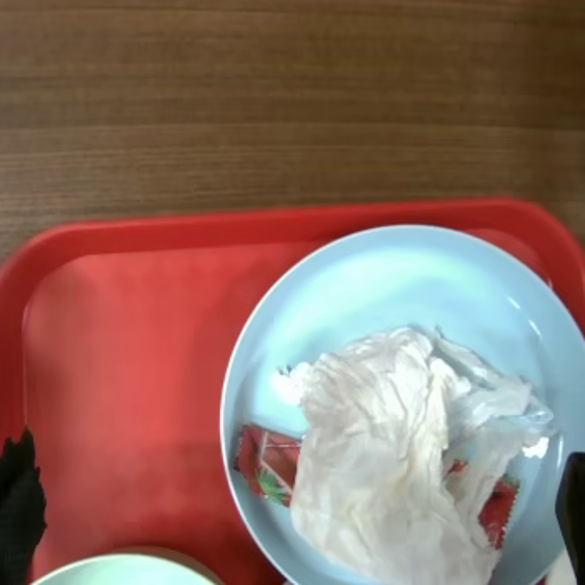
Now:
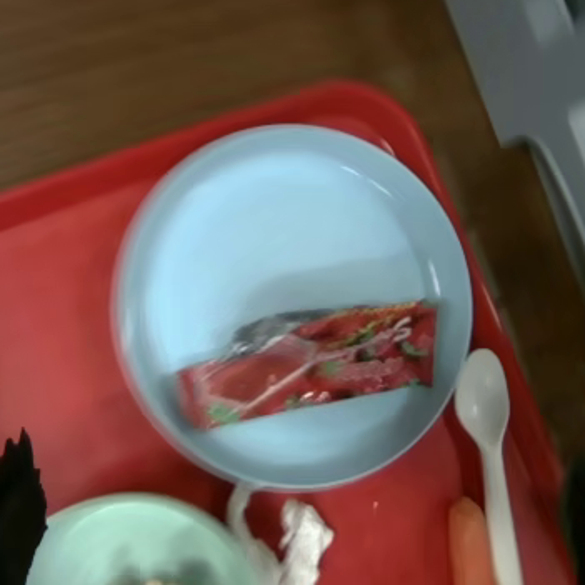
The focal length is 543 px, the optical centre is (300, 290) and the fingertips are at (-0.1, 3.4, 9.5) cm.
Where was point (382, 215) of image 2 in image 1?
[522, 350]
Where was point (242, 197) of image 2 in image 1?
[381, 287]
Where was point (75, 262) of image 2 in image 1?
[203, 302]
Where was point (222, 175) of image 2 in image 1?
[368, 260]
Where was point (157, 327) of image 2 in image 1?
[254, 386]
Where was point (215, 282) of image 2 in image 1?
[323, 360]
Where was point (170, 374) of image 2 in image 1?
[241, 429]
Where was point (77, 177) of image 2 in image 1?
[230, 223]
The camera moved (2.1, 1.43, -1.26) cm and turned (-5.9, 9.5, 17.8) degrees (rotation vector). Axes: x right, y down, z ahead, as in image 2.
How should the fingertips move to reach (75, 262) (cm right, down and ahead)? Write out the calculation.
In image 1: (203, 302)
Lens distortion: small
Corrected for the turn = (203, 302) rotated by (5.9, -9.5, -17.8) degrees = (108, 291)
Disparity in x = 108 - 75 = 33 px
Pixels from centre = 108 - 300 = -192 px
Depth = (focal length · move right - pixels from centre · move ahead) / disparity = (543 · 2.1 - (-192) · (-1.26)) / 33 = (1140.3 - 241.92) / 33 = 898.38 / 33 = 27.2 cm
Right of the camera = (x - centre x) · depth / focal length = (75 - 300) · 27.2 / 543 = -11.3 cm
Down from the camera = (y - centre y) · depth / focal length = (262 - 290) · 27.2 / 543 = -1.4 cm
From the fingertips = (right, down, depth) - fingertips = (-11.3, -1.4, 27.2) - (-0.1, 3.4, 9.5) = (-11.2, -4.8, 17.7) cm
If I closed now, would that point be between the fingertips? no
